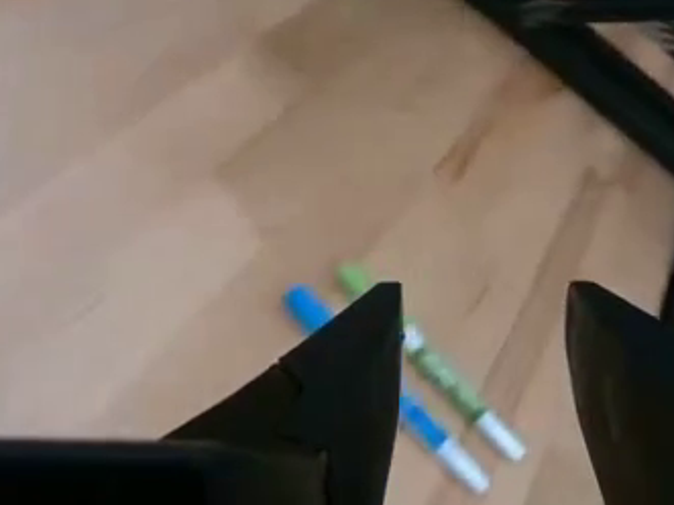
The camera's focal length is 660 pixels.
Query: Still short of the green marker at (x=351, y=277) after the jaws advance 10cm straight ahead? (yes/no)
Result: yes
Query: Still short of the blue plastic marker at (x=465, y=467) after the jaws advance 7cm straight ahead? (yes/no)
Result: yes
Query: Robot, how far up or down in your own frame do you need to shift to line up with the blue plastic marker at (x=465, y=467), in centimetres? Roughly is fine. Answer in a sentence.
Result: In the end effector frame, the vertical misalignment between the approach axis and the blue plastic marker at (x=465, y=467) is 18cm down.
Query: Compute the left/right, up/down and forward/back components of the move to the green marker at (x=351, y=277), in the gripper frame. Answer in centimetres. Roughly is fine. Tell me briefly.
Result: Shift 4cm left, 11cm down and 22cm forward.
